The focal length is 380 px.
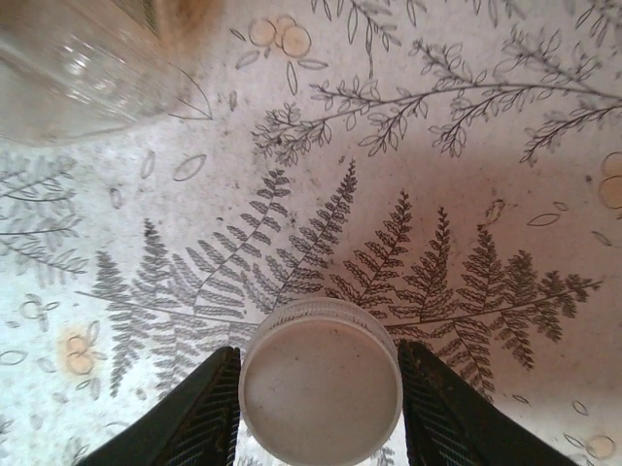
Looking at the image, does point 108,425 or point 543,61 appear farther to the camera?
point 108,425

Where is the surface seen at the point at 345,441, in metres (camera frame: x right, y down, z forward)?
(0.008, 0.048, 0.087)

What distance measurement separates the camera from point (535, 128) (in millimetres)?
110

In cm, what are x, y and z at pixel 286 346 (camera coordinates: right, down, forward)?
(-0.6, 2.5, 8.5)

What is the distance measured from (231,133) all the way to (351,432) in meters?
0.09

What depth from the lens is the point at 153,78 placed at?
116 mm

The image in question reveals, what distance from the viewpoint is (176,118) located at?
117 mm

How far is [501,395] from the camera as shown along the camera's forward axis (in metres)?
0.12

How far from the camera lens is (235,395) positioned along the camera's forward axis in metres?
0.09

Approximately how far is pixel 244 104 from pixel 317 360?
0.254 feet

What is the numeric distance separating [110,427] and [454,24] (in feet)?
0.56

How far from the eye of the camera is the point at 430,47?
0.360 feet

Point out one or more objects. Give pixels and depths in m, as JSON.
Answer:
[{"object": "white cap", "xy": [321, 382], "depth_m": 0.086}]

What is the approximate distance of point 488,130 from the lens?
0.11 metres

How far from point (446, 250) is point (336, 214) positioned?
3.5 centimetres

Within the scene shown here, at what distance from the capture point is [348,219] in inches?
4.57
